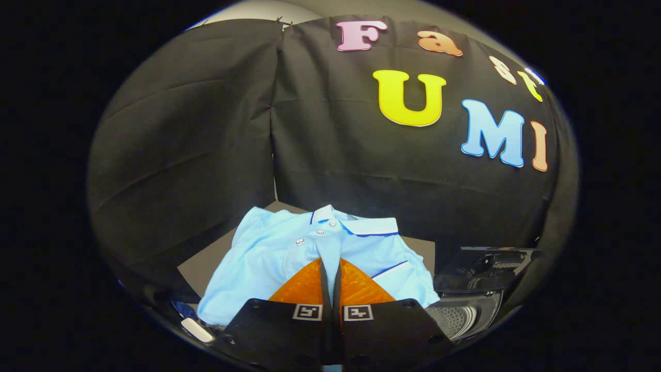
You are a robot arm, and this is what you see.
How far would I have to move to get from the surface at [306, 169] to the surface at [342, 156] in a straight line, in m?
About 0.187 m
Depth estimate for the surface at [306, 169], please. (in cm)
About 80.1 cm
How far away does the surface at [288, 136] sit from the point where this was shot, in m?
About 0.716 m
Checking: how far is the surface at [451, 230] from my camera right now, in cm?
About 71.7 cm
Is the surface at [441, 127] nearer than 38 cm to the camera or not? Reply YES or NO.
NO
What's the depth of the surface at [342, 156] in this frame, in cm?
About 77.6 cm
